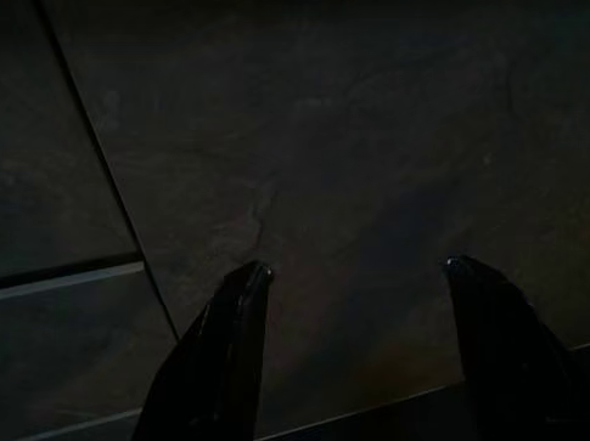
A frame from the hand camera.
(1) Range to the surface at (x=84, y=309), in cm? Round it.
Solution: 32 centimetres
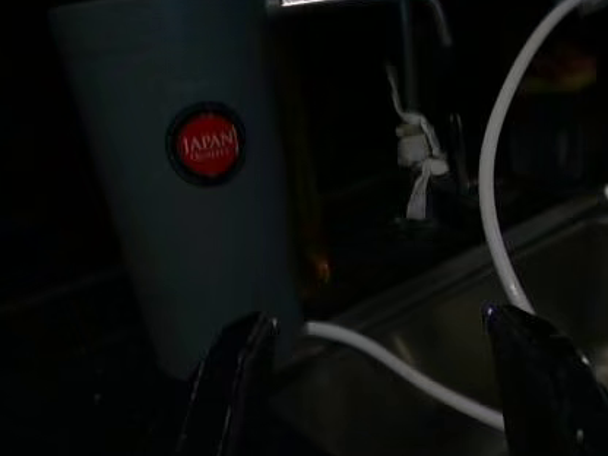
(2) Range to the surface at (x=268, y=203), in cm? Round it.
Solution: 38 centimetres
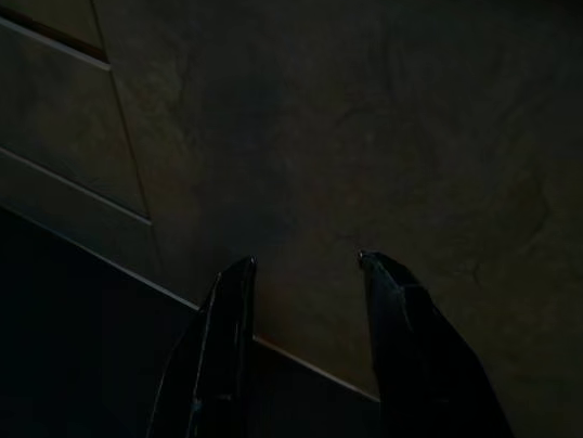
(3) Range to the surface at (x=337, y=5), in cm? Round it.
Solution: 23 centimetres
